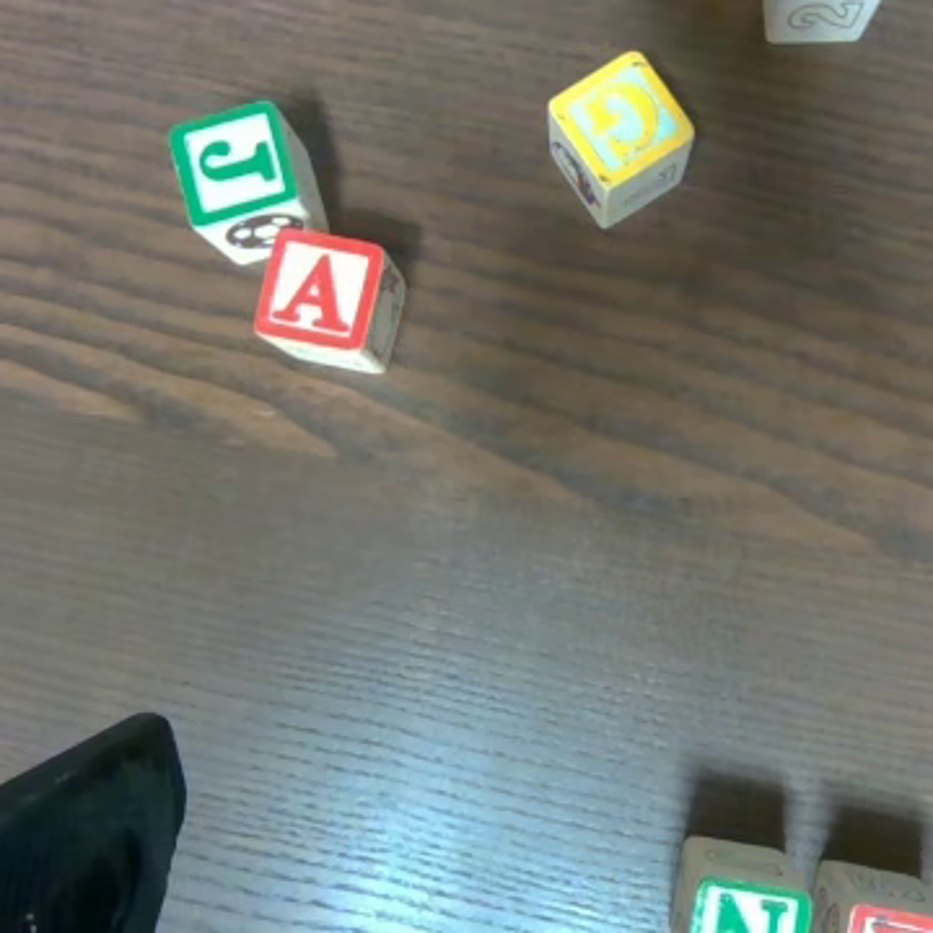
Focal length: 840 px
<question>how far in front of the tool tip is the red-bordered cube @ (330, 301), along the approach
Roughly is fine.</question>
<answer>Approx. 15 centimetres.</answer>
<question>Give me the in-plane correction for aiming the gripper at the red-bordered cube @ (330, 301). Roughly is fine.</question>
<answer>Shift 7 centimetres to the left and 1 centimetre up.</answer>
